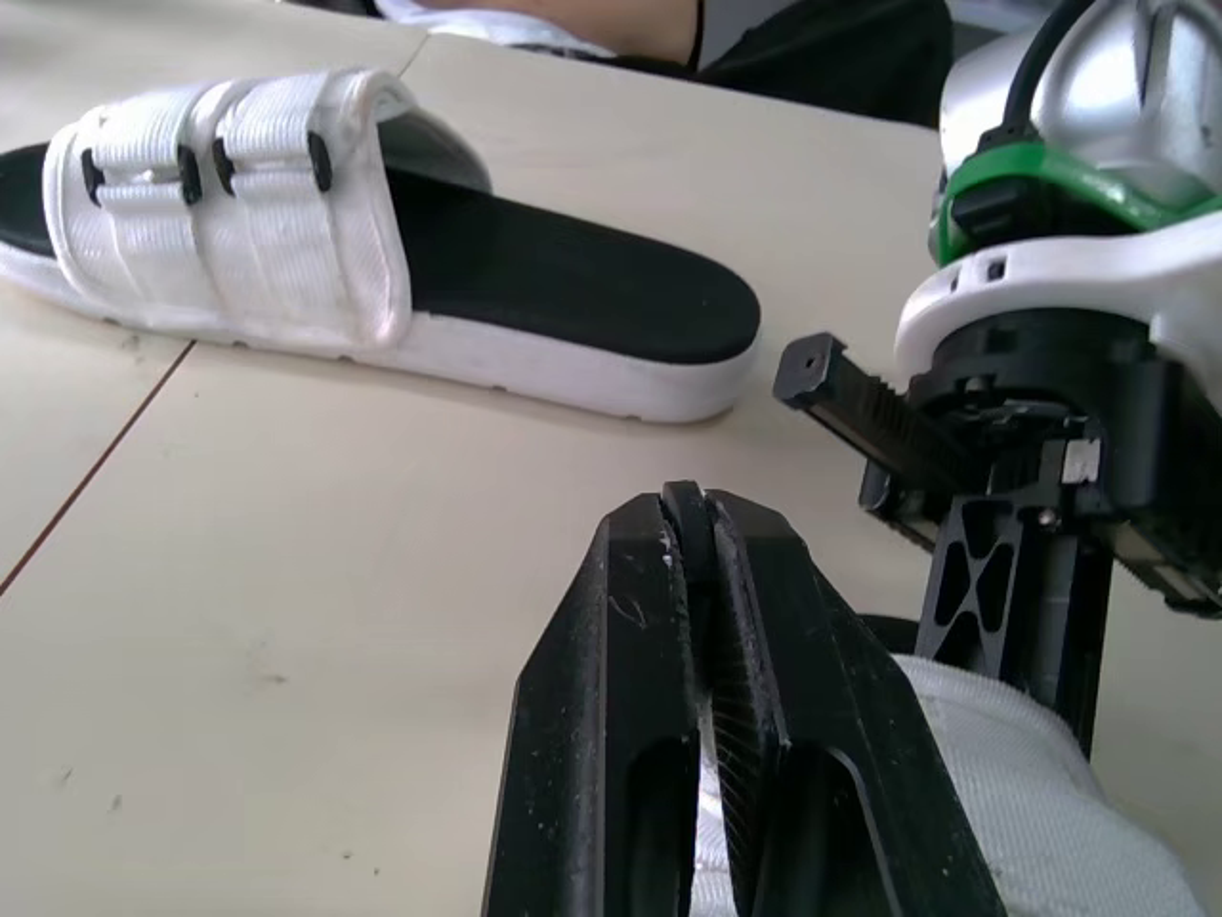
the fastened white strap at <218, 211> length	10.2 cm
width of the fastened white strap at <218, 211>	7.3 cm
